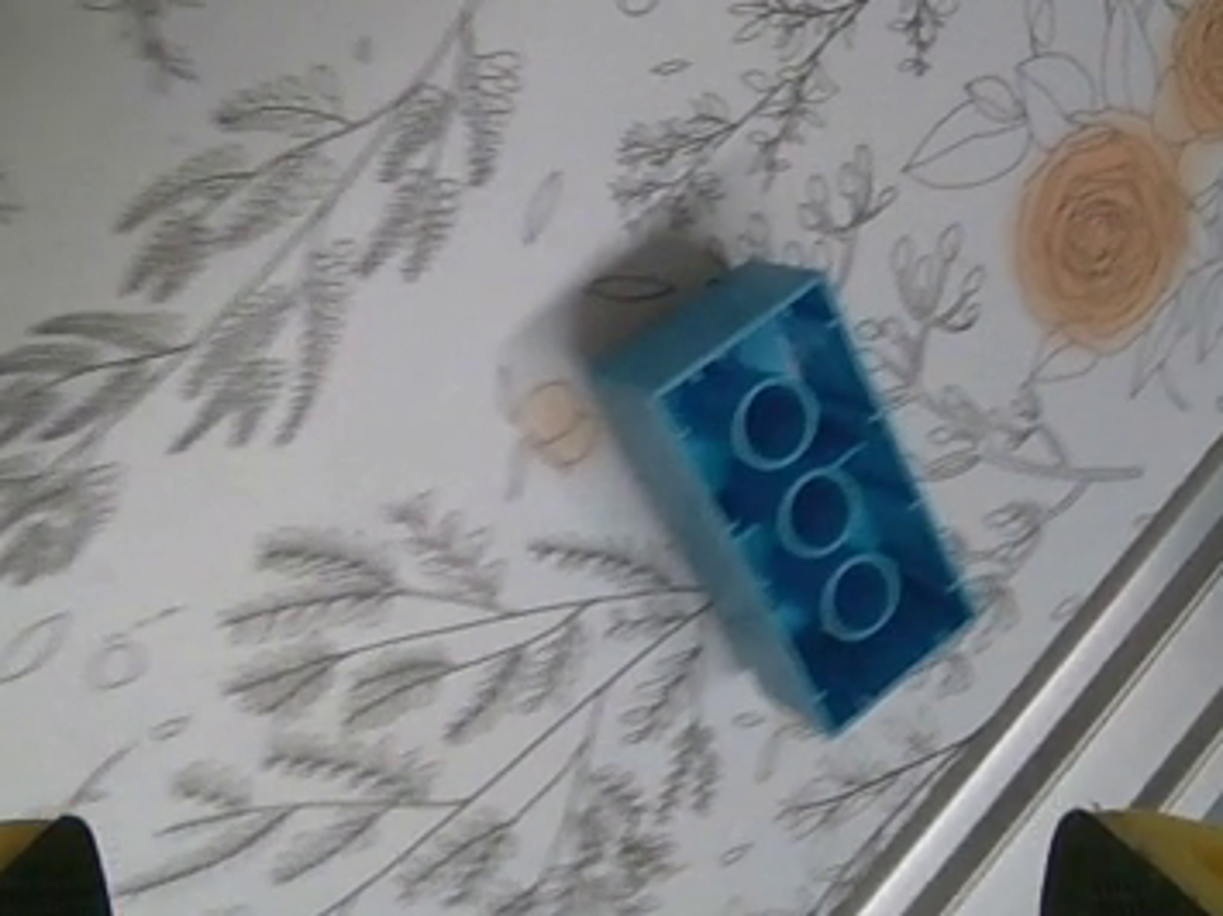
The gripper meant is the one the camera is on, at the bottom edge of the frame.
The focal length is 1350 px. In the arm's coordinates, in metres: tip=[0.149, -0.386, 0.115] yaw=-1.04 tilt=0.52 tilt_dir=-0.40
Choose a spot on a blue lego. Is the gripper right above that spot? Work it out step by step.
Blue lego: pixel (783, 494)
Where the gripper would land: (267, 546)
Error right in the image ≈ 0.068 m
Error up in the image ≈ 0.005 m
Image right, in the arm's axes = (cos(yaw), sin(yaw)) = (cos(-1.04), sin(-1.04)) = (0.506, -0.862)
Image up, in the arm's axes = (-sin(yaw), cos(yaw)) = (0.862, 0.506)
Move = error right × image right + error up × image up = 0.068 × (0.506, -0.862) + 0.005 × (0.862, 0.506) = (0.039, -0.056) m
Goal = tip + move = (0.149, -0.386) + (0.039, -0.056) = (0.188, -0.442) m
Length of the move = √(0.039² + (-0.056)²) = 0.068 m
Lined up (within 0.02 m)? 0.068 ≥ 0.02, so no
